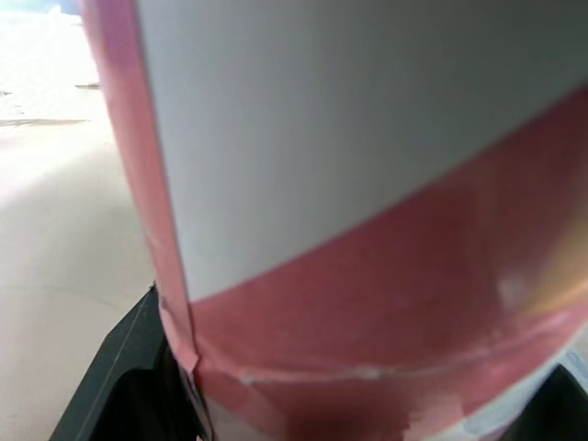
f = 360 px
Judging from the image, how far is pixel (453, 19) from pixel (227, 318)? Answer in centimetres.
5.7 cm.
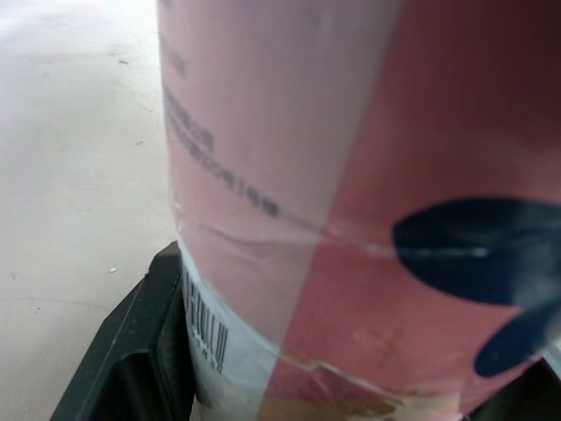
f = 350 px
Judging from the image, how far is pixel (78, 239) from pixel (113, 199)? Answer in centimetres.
1.9 cm.
